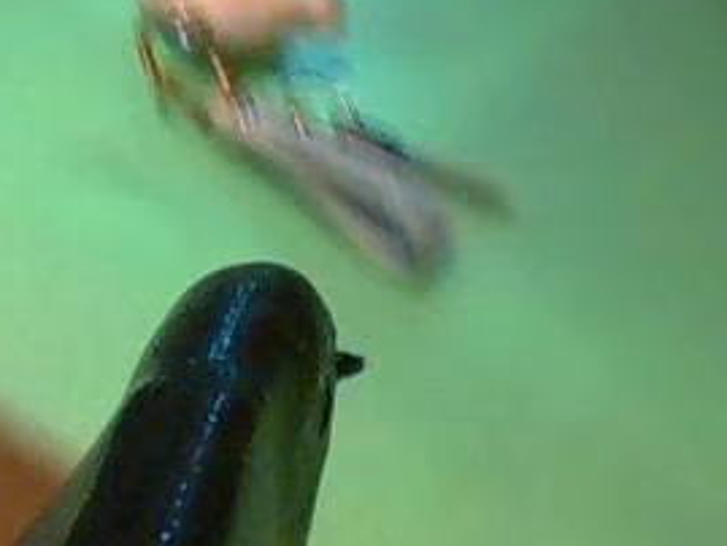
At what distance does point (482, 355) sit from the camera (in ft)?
0.76

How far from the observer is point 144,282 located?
9.07 inches

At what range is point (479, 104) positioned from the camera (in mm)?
316

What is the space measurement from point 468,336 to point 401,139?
0.07m

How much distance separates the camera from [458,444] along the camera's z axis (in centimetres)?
21.1

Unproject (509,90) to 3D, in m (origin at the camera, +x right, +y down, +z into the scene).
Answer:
(0.045, -0.056, 0.328)

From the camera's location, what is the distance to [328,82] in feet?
1.00

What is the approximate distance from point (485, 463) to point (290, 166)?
9.4 centimetres

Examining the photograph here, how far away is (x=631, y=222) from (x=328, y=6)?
105 millimetres

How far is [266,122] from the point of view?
0.27 meters

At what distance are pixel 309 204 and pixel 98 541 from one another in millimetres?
200

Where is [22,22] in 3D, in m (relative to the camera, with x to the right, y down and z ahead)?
(-0.090, -0.067, 0.297)

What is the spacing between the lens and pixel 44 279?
0.739 feet

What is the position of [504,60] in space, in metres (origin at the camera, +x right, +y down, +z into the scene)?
(0.045, -0.068, 0.342)

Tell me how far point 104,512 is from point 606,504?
155 millimetres

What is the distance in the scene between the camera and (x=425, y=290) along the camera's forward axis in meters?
0.24

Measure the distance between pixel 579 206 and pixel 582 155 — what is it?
2.8 cm

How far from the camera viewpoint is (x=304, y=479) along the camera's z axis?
9.5cm
